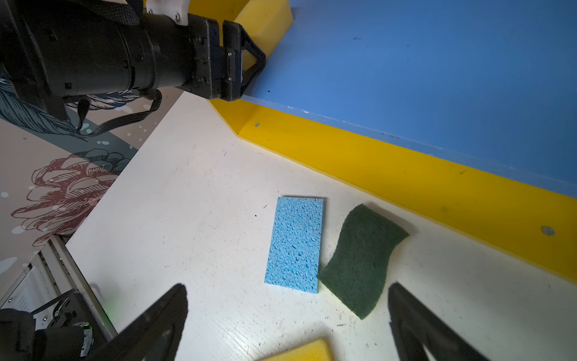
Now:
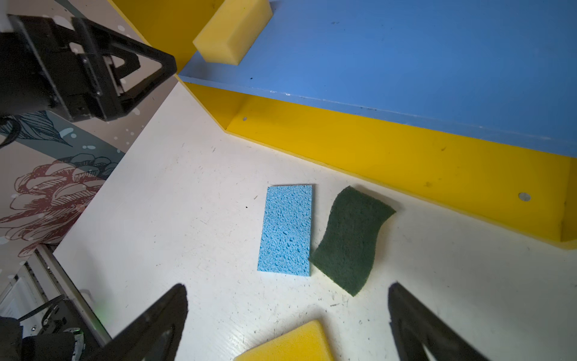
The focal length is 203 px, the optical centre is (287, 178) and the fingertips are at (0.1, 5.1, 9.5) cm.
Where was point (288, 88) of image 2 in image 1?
[307, 105]
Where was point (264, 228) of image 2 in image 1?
[272, 239]
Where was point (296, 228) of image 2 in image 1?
[306, 242]
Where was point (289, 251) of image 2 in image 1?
[297, 265]
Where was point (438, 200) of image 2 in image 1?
[454, 226]
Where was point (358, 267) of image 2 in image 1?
[368, 290]
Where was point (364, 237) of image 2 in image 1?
[375, 259]
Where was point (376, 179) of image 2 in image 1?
[389, 198]
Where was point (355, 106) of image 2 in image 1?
[377, 131]
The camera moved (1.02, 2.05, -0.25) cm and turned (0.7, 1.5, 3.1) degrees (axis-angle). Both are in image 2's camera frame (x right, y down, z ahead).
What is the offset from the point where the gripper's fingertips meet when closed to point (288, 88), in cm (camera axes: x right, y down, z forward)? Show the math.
In image 1: (307, 105)
Lens distortion: small, but non-square pixels can throw off triangulation
Estimated depth ≈ 22.2 cm
Right of the camera ≈ 0.2 cm
Down from the camera ≈ -9.2 cm
Offset = (right, down, depth) − fingertips = (0.2, -9.2, 22.2) − (0.1, 5.1, 9.5) = (0.1, -14.3, 12.7) cm
Would the fingertips close on that exact spot? no
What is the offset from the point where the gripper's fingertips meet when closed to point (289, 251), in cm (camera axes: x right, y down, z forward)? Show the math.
In image 1: (297, 265)
Lens distortion: small
With the camera's turn undone = (297, 265) rotated by (-0.7, -1.5, -3.1) degrees = (296, 267)
Shift in y = 267 − 251 = 16 px
Pixels from centre = 267 − 178 = 89 px
Depth = (focal length × move down − pixels from centre × move ahead) / shift = (203 × 2.05 − 89 × (-0.25)) / 16 = (416.15 − (-22.25)) / 16 = 438.4 / 16 = 27.4 cm
Right of the camera ≈ 0.3 cm
Down from the camera ≈ 9.2 cm
Offset = (right, down, depth) − fingertips = (0.3, 9.2, 27.4) − (0.1, 5.1, 9.5) = (0.2, 4.1, 17.9) cm
Would the fingertips close on that exact spot? no
